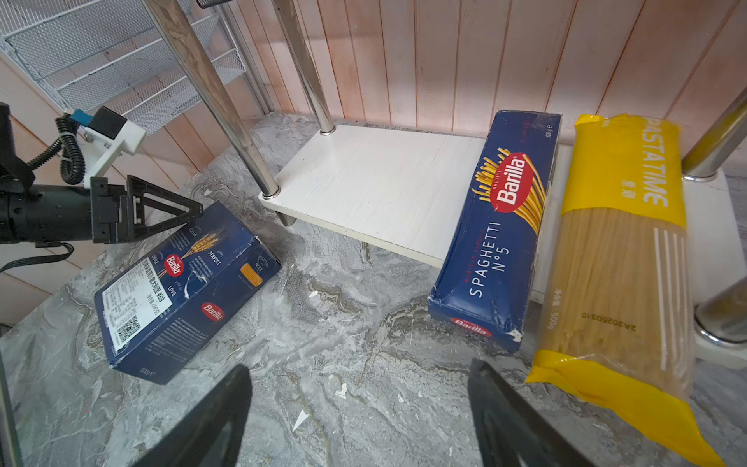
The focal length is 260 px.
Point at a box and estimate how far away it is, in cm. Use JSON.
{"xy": [167, 304], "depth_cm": 30.9}
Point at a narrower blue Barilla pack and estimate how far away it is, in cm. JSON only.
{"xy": [478, 297], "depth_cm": 19.7}
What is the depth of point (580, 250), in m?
0.217
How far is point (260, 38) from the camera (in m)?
0.636
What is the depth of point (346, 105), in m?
0.658
